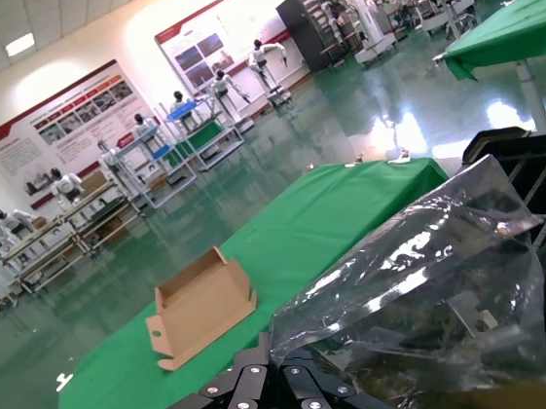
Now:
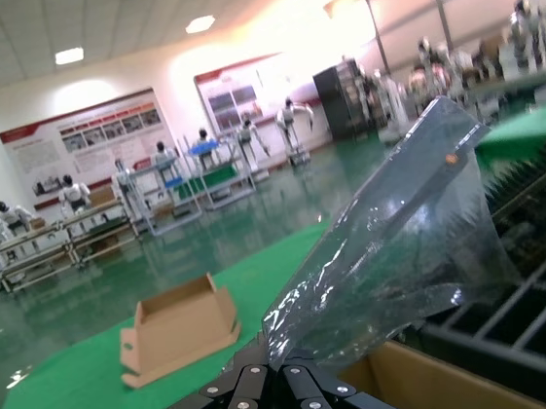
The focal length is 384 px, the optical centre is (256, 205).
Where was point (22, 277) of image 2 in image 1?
[40, 276]
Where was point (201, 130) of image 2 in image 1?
[176, 92]
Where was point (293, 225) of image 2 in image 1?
[288, 167]
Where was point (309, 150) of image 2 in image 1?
[289, 88]
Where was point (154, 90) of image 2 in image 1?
[117, 60]
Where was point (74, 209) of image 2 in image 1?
[70, 201]
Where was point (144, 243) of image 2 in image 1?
[148, 218]
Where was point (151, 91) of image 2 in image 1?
[114, 62]
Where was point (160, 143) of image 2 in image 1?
[137, 115]
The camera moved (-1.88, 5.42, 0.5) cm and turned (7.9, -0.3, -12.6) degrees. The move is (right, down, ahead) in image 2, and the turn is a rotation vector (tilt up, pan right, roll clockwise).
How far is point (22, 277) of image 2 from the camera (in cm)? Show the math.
Same point in image 1: (40, 276)
Lens distortion: small
With the camera's turn undone = (40, 276) rotated by (-7.9, 0.3, 12.6) degrees = (20, 281)
Disparity in y = 281 − 277 = 4 px, too small to triangulate
Depth ≈ 682.2 cm
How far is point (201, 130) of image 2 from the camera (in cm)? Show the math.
Same point in image 1: (176, 92)
Lens distortion: small
With the camera's turn undone = (176, 92) rotated by (-7.9, 0.3, 12.6) degrees = (201, 133)
Disparity in y = 133 − 130 = 3 px, too small to triangulate
Depth ≈ 824.5 cm
